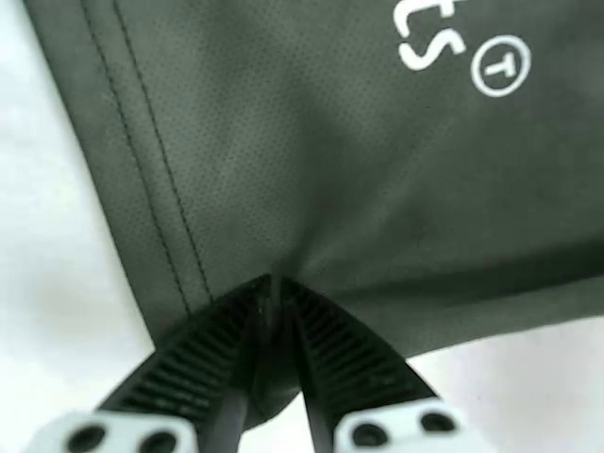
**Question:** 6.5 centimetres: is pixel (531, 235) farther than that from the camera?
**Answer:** Yes

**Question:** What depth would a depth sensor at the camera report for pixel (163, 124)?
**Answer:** 10.4 centimetres

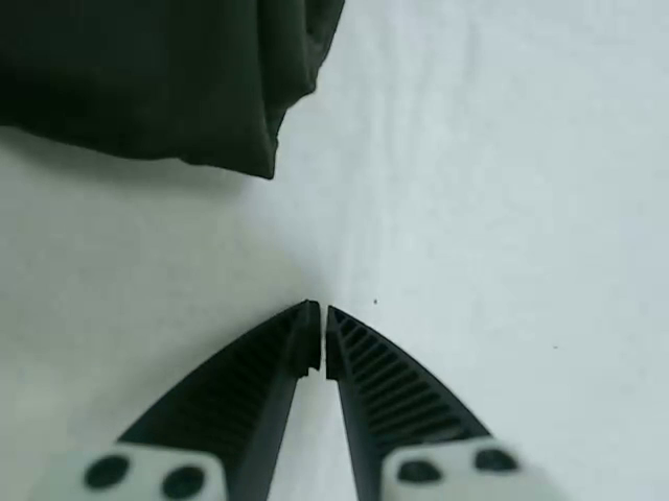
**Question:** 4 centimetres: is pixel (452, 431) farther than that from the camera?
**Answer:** Yes

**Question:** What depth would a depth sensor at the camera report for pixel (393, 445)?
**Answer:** 8.1 centimetres

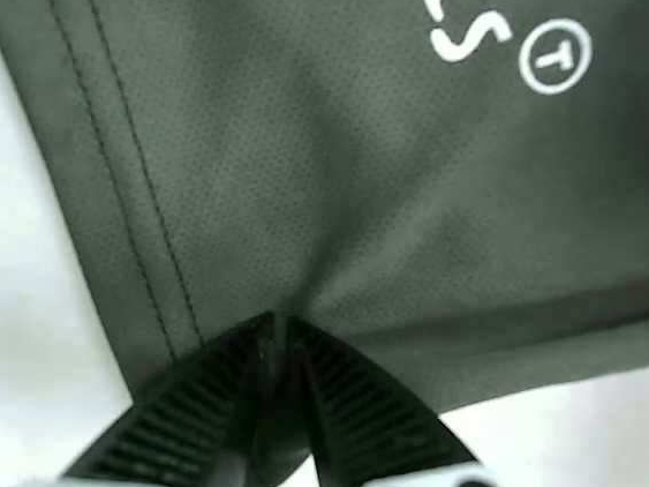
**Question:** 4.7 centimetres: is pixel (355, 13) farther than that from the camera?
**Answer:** Yes

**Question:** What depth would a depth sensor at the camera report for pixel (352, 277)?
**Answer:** 11.3 centimetres

